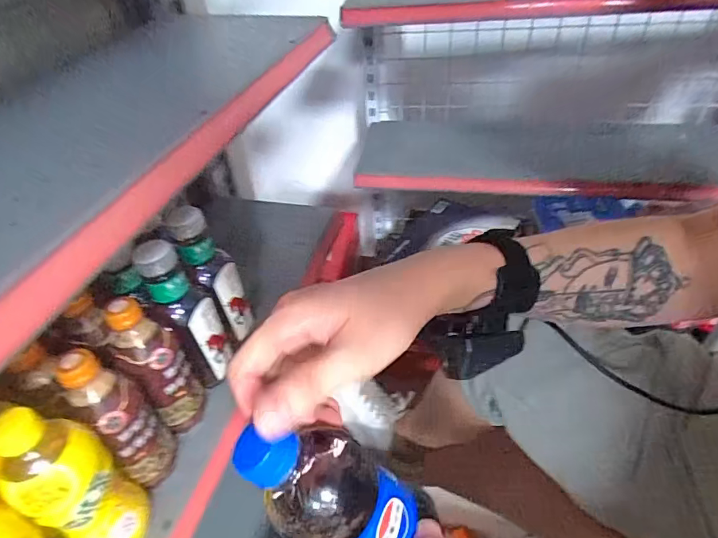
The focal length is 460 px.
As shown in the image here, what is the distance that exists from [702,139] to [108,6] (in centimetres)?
120.8

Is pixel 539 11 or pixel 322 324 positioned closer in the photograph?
pixel 322 324

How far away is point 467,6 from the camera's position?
0.676 meters

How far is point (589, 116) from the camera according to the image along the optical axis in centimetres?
111.2

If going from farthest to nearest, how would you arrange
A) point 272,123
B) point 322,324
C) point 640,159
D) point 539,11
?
point 272,123
point 640,159
point 539,11
point 322,324

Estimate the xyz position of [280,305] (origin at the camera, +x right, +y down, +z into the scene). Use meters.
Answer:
(-0.046, 0.020, 0.264)

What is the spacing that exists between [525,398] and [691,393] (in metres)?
0.150

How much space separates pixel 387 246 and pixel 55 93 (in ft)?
2.845

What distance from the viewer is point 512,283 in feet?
1.001

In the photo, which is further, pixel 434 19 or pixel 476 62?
pixel 476 62

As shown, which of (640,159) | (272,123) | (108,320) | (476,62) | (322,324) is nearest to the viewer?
(322,324)

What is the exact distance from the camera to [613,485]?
466mm

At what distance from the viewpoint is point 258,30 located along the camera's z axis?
0.672m

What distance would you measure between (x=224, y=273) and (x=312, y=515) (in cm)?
37.5

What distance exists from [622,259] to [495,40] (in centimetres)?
79.8

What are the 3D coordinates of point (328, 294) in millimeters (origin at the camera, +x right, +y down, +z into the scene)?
(-18, 14, 270)

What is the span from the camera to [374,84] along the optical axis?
1.024 meters

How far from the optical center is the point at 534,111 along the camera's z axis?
110.1 centimetres

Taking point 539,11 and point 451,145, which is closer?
point 539,11

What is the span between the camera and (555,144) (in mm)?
1164

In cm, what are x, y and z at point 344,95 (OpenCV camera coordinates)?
(-3.8, -46.4, 120.6)

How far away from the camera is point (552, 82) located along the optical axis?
3.442 feet

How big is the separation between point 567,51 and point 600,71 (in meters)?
0.122
